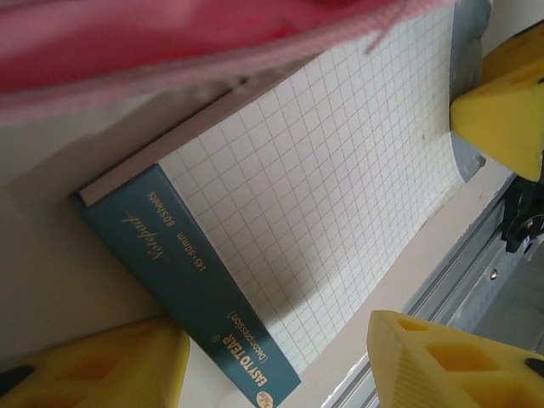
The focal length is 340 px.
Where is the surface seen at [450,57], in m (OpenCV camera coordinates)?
(0.069, -0.057, 0.129)

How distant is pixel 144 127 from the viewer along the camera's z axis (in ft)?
0.228

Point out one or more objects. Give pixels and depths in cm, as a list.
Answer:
- teal strip (170, 263): 7.3 cm
- bag (170, 42): 6.3 cm

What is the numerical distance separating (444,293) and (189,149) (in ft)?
0.704

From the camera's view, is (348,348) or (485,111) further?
(348,348)

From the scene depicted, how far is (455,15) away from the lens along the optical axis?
0.404ft

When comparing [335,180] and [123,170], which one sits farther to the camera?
[335,180]

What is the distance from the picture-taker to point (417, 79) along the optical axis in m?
0.120

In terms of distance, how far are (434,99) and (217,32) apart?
9.8 centimetres

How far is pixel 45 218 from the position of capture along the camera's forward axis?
6.3cm

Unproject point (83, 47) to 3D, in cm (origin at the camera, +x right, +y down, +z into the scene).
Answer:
(-3.2, -2.6, 5.6)

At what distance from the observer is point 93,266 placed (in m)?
0.071

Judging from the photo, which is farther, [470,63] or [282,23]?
[470,63]

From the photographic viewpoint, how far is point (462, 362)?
0.072 metres

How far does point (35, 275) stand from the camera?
65 mm

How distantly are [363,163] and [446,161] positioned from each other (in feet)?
0.199

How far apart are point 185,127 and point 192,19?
0.021 metres

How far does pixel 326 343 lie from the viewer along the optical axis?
0.134m
